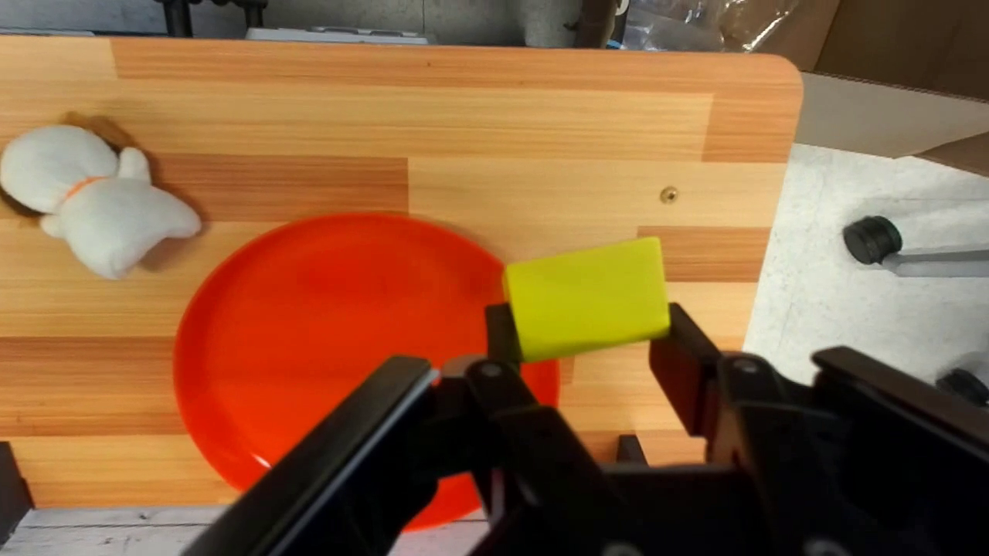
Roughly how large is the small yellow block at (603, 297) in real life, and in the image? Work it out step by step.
Actual size ≈ 4.0 cm
Edge pixels: (514, 315), (664, 285)
Size in pixels = √((664 − 514)² + (315 − 285)²) = 153 px
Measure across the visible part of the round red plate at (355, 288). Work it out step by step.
Actual size ≈ 15.7 cm
Edge pixels: (179, 405), (466, 240)
Size in pixels = √((466 − 179)² + (405 − 240)²) = 331 px
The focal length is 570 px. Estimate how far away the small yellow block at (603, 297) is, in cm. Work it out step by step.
Distance = focal length × actual size ÷ size in pixels = 570 × 4.0 ÷ 153 = 14.9 cm
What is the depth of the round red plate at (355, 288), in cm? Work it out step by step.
Distance = focal length × actual size ÷ size in pixels = 570 × 15.7 ÷ 331 = 27.0 cm
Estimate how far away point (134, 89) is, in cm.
22.3
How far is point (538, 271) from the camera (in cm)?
14.8
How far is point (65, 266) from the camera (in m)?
0.25
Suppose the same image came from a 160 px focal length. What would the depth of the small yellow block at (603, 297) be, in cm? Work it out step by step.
Distance = focal length × actual size ÷ size in pixels = 160 × 4.0 ÷ 153 = 4.2 cm
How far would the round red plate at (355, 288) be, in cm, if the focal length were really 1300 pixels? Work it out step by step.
Distance = focal length × actual size ÷ size in pixels = 1300 × 15.7 ÷ 331 = 61.7 cm
